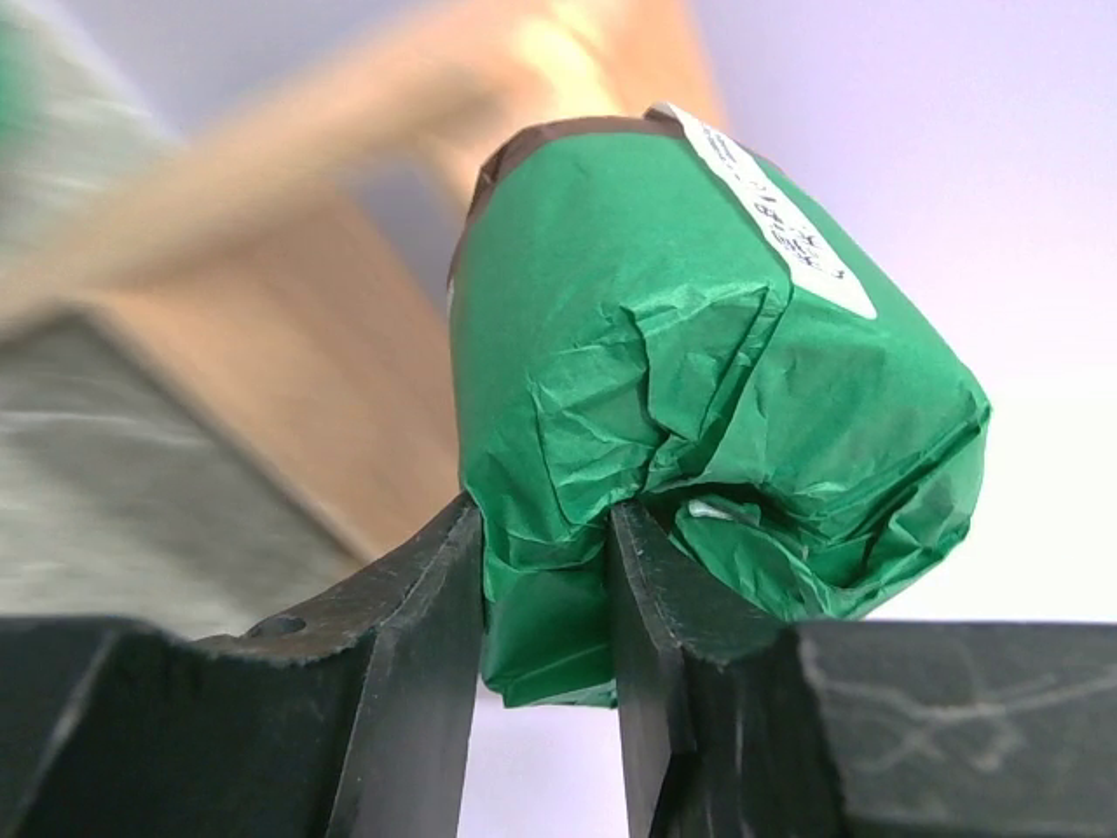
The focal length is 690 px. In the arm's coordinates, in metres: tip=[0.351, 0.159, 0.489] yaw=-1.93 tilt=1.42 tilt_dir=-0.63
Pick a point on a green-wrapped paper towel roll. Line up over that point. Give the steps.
Green-wrapped paper towel roll: at (681, 341)
Spot straight below the gripper: (547, 500)
Offset right in the picture ≈ -0.019 m, ignoring height (the point only appears right of the landing spot because of the viewpoint)
Offset up in the picture ≈ 0.020 m
Picture right, in the arm's axes = (cos(yaw), sin(yaw)) = (cos(-1.93), sin(-1.93)) = (-0.352, -0.936)
Picture up, in the arm's axes = (-sin(yaw), cos(yaw)) = (0.936, -0.352)
Move = offset right · picture right + offset up · picture up = -0.019 · (-0.352, -0.936) + 0.020 · (0.936, -0.352) = (0.025, 0.011) m
Target = tip + move = (0.351, 0.159) + (0.025, 0.011) = (0.376, 0.170) m
Length of the move = √(0.025² + 0.011²) = 0.027 m
Lined up before moving (within 0.02 m)? 0.027 ≥ 0.02, so no
